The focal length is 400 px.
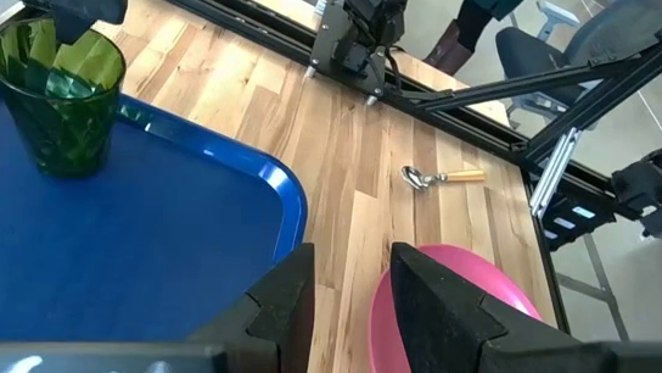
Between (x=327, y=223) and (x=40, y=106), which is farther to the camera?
(x=327, y=223)

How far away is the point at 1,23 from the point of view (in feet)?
1.332

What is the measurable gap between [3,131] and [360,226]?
379 millimetres

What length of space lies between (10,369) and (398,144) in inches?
23.54

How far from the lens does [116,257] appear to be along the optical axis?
1.112ft

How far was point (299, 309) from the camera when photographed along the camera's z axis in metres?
0.073

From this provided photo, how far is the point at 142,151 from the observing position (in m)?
0.410

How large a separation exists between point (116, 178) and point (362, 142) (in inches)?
12.92

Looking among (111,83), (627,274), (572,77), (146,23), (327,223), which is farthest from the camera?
(627,274)

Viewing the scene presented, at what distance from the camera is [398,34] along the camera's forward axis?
22.25 inches

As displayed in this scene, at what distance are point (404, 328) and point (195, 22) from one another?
0.589m

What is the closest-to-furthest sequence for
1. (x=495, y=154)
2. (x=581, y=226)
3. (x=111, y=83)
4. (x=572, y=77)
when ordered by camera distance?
(x=111, y=83) → (x=572, y=77) → (x=495, y=154) → (x=581, y=226)

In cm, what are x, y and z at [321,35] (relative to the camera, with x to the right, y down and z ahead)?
(-1.5, -24.5, 64.6)

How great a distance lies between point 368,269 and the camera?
452 mm

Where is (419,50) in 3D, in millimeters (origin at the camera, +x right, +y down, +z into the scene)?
(552, -850, 2492)

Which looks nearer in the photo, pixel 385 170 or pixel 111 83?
pixel 111 83

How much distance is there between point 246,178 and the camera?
0.448 metres

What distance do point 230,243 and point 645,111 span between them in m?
5.498

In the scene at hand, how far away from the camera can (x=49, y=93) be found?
33.7cm

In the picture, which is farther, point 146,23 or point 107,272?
point 146,23

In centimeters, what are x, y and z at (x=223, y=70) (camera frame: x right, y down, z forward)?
(-14.8, -15.9, 53.9)

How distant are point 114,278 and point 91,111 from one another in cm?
13.9

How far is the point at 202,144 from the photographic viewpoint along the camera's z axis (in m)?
0.437
